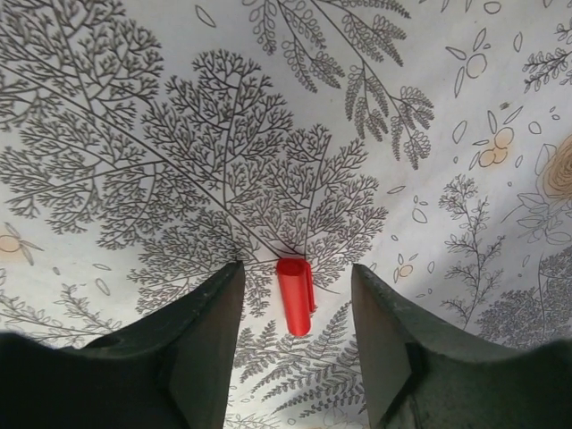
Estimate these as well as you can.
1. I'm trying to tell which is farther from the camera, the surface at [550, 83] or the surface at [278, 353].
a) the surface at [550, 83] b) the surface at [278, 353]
b) the surface at [278, 353]
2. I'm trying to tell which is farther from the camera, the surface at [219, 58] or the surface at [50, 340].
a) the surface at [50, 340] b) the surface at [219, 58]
a) the surface at [50, 340]
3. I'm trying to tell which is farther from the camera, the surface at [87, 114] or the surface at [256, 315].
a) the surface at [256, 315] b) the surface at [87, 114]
a) the surface at [256, 315]
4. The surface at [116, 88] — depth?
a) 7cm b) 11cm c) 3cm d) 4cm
b) 11cm
